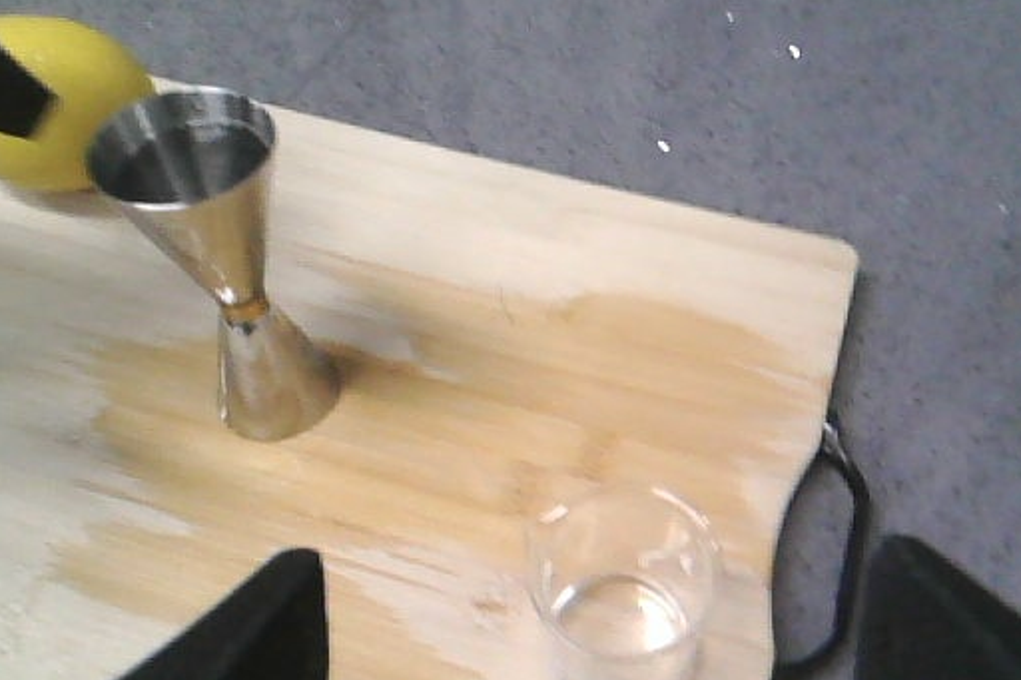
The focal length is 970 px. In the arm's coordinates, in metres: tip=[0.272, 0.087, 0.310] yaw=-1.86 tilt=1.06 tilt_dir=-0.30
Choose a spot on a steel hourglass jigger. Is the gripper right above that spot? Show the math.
Steel hourglass jigger: at (182, 158)
Where the gripper would land: below the picture
Error right in the picture ≈ -0.108 m
Error up in the picture ≈ 0.157 m
Picture right, in the arm's axes = (cos(yaw), sin(yaw)) = (cos(-1.86), sin(-1.86)) = (-0.285, -0.958)
Picture up, in the arm's axes = (-sin(yaw), cos(yaw)) = (0.958, -0.285)
Move = error right × picture right + error up × picture up = -0.108 × (-0.285, -0.958) + 0.157 × (0.958, -0.285) = (0.181, 0.059) m
Goal = tip + move = (0.272, 0.087) + (0.181, 0.059) = (0.453, 0.146) m
Distance to move = √(0.181² + 0.059²) = 0.190 m
Lined up (within 0.02 m)? 0.190 ≥ 0.02, so no
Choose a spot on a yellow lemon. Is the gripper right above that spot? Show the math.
Yellow lemon: at (74, 58)
Where the gripper would land: below the picture
Error right in the picture ≈ -0.185 m
Error up in the picture ≈ 0.261 m
Picture right, in the arm's axes = (cos(yaw), sin(yaw)) = (cos(-1.86), sin(-1.86)) = (-0.285, -0.958)
Picture up, in the arm's axes = (-sin(yaw), cos(yaw)) = (0.958, -0.285)
Move = error right × picture right + error up × picture up = -0.185 × (-0.285, -0.958) + 0.261 × (0.958, -0.285) = (0.303, 0.103) m
Goal = tip + move = (0.272, 0.087) + (0.303, 0.103) = (0.575, 0.190) m
Distance to move = √(0.303² + 0.103²) = 0.320 m
Lined up (within 0.02 m)? 0.320 ≥ 0.02, so no
